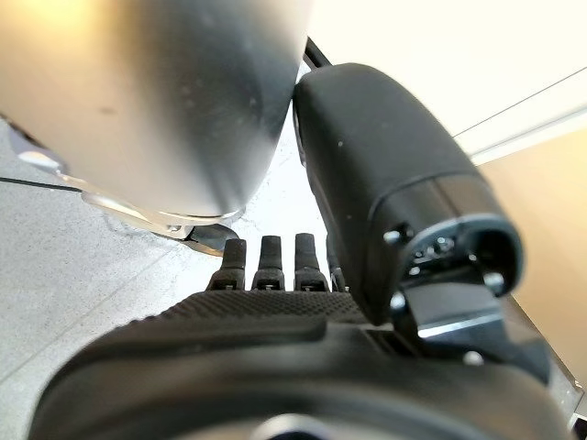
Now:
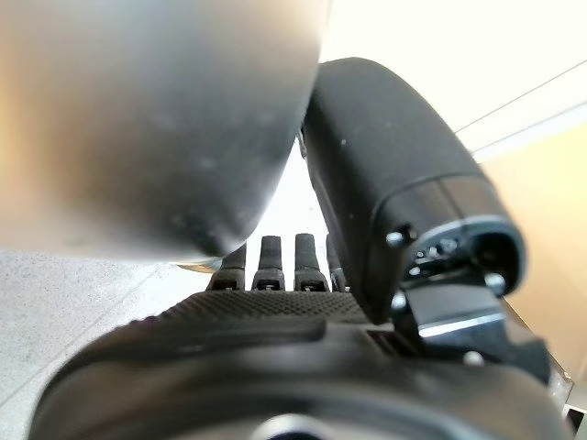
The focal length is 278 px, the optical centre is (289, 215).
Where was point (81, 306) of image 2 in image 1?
[97, 280]
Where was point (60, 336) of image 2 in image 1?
[77, 307]
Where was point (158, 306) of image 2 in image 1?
[169, 284]
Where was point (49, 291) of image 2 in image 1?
[68, 264]
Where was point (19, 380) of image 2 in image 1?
[37, 346]
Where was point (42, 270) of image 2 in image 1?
[63, 244]
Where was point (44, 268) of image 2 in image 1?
[65, 242]
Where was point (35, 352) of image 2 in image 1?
[53, 320]
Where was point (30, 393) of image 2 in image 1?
[46, 358]
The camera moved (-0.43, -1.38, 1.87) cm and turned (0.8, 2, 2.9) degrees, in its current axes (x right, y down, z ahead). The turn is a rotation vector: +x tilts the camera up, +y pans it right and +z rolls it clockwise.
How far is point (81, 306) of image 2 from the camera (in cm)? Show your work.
In image 1: (97, 280)
Lens distortion: small
Corrected for the turn = (97, 280) rotated by (-0.8, -2, -2.9) degrees = (85, 296)
Disparity in y = 296 - 306 = -10 px
Pixels from centre = 296 - 215 = 81 px
Depth = (focal length * move down - pixels from centre * move ahead) / disparity = (278 * (-1.38) - 81 * 1.87) / (-10) = (-383.64 - 151.47) / (-10) = -535.11 / (-10) = 53.5 cm
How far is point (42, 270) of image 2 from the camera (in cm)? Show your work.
In image 1: (63, 244)
Lens distortion: small
Corrected for the turn = (63, 244) rotated by (-0.8, -2, -2.9) degrees = (48, 261)
Disparity in y = 261 - 270 = -9 px, too small to triangulate
Estimated depth ≈ 53.0 cm
